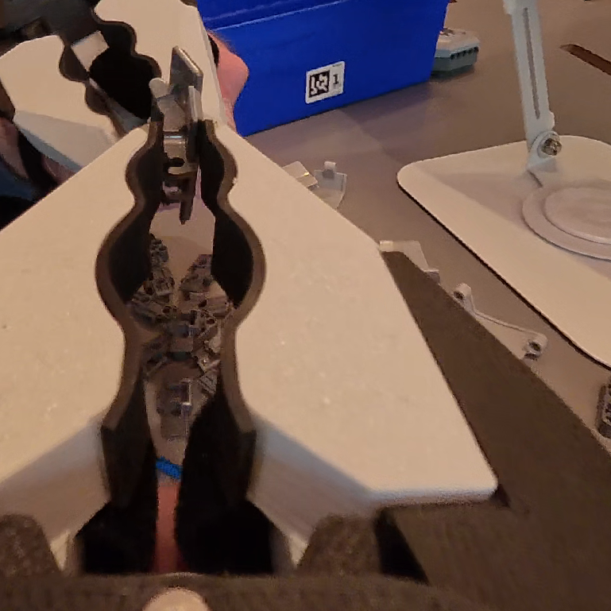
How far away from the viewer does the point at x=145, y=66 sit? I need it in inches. It's about 6.9 inches away.
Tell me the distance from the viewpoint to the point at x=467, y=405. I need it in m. Depth: 0.080 meters.
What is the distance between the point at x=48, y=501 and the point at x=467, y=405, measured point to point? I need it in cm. About 4.7 centimeters, straight-line.
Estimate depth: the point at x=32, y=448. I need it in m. I'd estimate 0.066 meters.
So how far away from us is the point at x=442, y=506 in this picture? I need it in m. About 0.071 meters from the camera.
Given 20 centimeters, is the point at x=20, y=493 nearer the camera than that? Yep.
